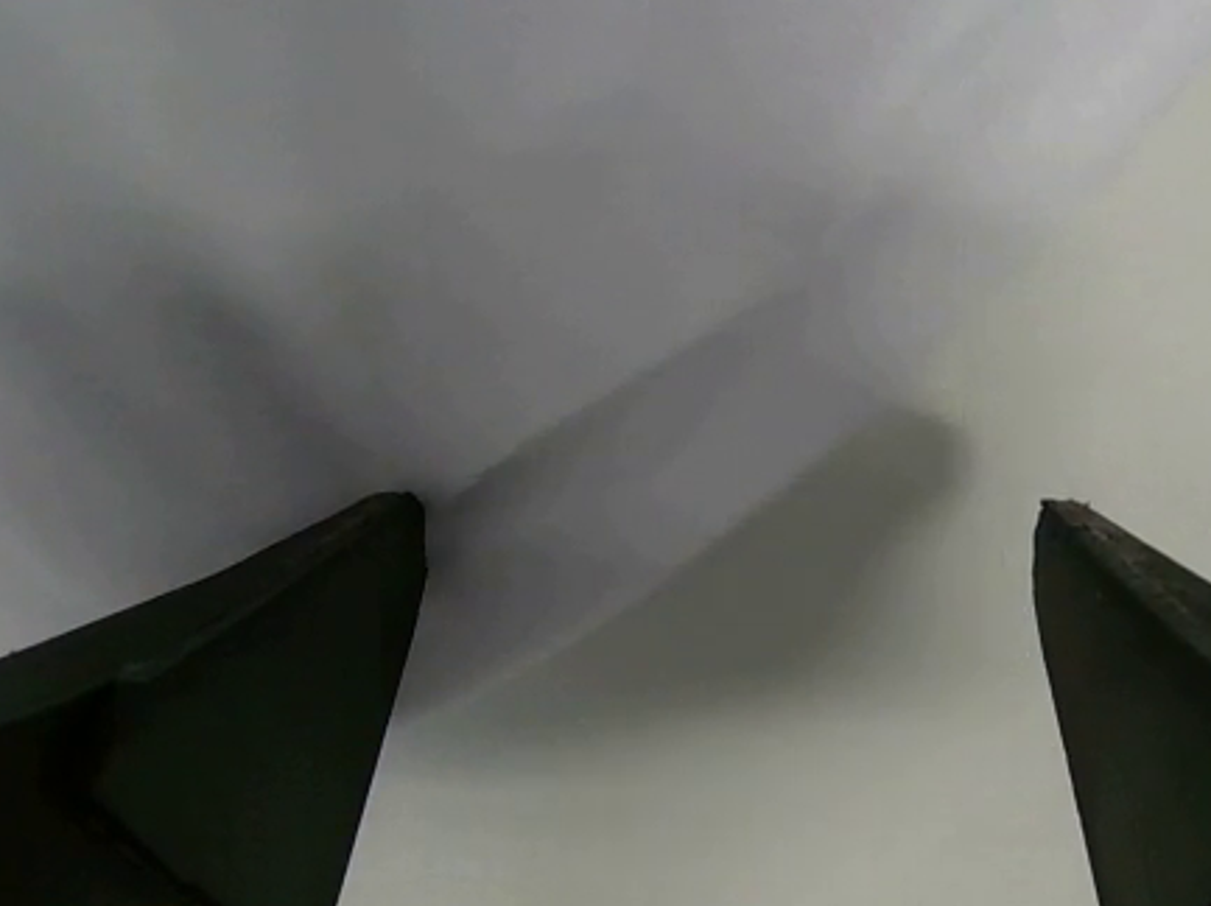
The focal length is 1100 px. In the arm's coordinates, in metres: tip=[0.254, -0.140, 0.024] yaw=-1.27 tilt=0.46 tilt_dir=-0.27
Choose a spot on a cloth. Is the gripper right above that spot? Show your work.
Cloth: pixel (513, 121)
Spot straight below the gripper: (701, 469)
Error right in the image: about -0.021 m
Error up in the image: about 0.053 m
Image right, in the arm's axes = (cos(yaw), sin(yaw)) = (cos(-1.27), sin(-1.27)) = (0.296, -0.955)
Image up, in the arm's axes = (-sin(yaw), cos(yaw)) = (0.955, 0.296)
Move = error right * image right + error up * image up = -0.021 * (0.296, -0.955) + 0.053 * (0.955, 0.296) = (0.044, 0.036) m
New position = tip + move = (0.254, -0.140) + (0.044, 0.036) = (0.298, -0.104) m
Distance to move = sqrt(0.044^2 + 0.036^2) = 0.057 m
Lined up (within 0.02 m)? 0.057 >= 0.02, so no
